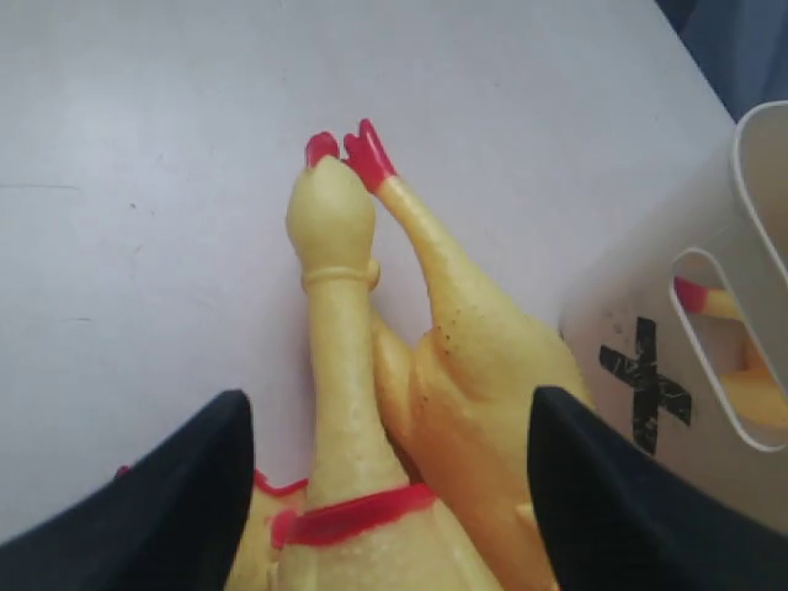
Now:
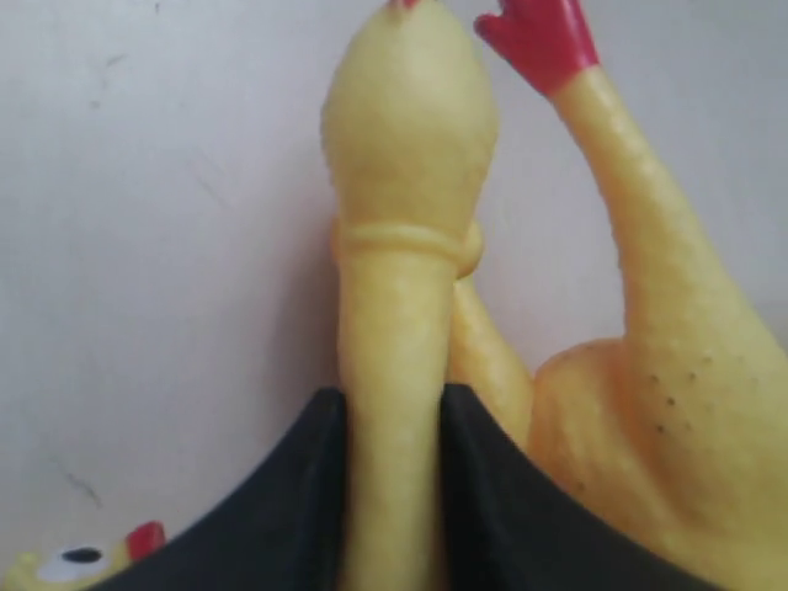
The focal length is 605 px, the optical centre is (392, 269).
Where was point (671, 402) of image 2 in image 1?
[448, 337]
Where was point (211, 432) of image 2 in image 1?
hidden
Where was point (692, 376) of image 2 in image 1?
[453, 321]
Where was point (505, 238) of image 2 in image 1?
[399, 277]
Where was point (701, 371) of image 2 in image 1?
[456, 318]
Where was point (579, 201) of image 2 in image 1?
hidden
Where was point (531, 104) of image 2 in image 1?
hidden
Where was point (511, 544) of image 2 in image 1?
on the gripper
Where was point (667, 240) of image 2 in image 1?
[433, 257]
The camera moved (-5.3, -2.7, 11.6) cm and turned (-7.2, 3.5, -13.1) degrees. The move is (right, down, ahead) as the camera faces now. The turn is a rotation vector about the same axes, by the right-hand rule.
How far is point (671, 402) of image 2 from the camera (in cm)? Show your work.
Match in image 1: (448, 337)
Lens distortion: small
Without the rotation = (448, 337) rotated by (7.2, -3.5, 13.1) degrees = (403, 268)
Disparity in x = 403 − 671 = -268 px
Pixels from centre = 403 − 392 = 11 px
Depth = (focal length × move right − pixels from centre × move ahead) ÷ disparity = (605 × (-5.3) − 11 × 11.6) ÷ (-268) = (-3206.5 − 127.6) ÷ (-268) = -3334.1 ÷ (-268) = 12.4 cm
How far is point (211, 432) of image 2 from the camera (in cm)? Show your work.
Match in image 1: hidden, so can't triangulate
Depth by eye ≈ 15.3 cm
